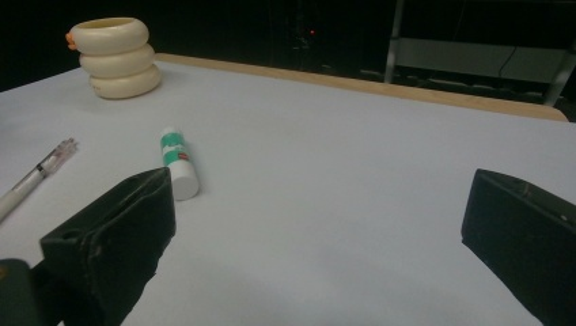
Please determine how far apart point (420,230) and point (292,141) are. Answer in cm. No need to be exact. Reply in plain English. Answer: The segment joining point (420,230) and point (292,141) has a length of 16 centimeters.
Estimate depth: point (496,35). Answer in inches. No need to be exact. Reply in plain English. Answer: The depth of point (496,35) is 58 inches.
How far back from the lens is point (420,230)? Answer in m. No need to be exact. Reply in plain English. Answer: The distance from the camera to point (420,230) is 0.22 meters.
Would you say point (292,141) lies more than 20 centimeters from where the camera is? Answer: Yes.
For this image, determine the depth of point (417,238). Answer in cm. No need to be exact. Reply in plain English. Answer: The range from the camera to point (417,238) is 21 centimeters.
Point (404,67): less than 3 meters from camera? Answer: Yes.
